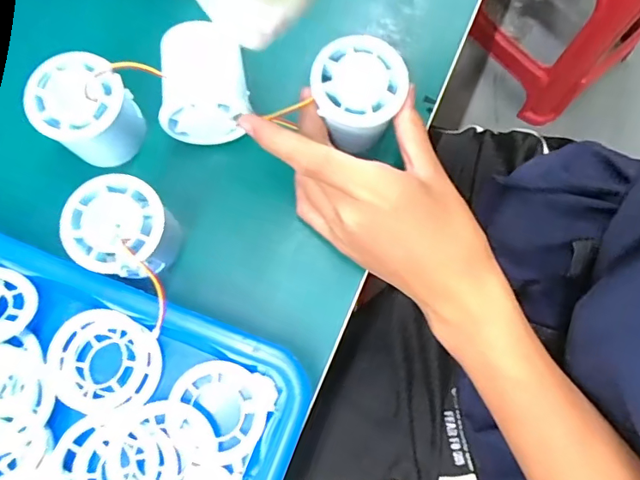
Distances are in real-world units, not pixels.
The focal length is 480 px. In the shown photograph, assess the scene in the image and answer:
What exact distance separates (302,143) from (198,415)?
17.0 centimetres

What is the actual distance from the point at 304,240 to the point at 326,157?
0.228 feet

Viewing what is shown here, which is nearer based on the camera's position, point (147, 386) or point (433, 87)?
point (147, 386)

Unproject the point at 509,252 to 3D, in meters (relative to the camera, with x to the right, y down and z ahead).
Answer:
(0.170, 0.011, 0.432)

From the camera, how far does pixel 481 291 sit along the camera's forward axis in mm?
281

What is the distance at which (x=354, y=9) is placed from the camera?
0.355 metres

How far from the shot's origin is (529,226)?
0.447 metres

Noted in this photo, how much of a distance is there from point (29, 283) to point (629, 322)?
366mm

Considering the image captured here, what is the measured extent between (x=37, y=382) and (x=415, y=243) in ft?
0.765

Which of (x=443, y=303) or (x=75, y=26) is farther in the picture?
(x=75, y=26)

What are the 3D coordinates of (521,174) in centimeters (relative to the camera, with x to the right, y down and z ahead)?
(19.5, -6.4, 46.5)

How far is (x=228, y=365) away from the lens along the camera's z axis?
11.56 inches

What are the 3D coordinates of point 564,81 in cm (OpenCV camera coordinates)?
(52.1, -33.7, 102.1)

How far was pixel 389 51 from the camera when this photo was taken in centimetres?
29.1

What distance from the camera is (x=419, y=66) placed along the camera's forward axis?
347 millimetres

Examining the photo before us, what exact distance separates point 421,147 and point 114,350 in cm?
22.5

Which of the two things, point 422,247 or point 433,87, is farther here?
point 433,87

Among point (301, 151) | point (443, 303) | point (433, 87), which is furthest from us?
point (433, 87)

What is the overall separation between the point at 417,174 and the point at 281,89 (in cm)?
13.7

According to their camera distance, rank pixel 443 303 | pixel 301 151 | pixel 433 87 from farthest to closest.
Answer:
pixel 433 87 > pixel 443 303 > pixel 301 151

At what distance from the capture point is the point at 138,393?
0.942 ft

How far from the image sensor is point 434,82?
346mm

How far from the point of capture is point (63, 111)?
28.2cm
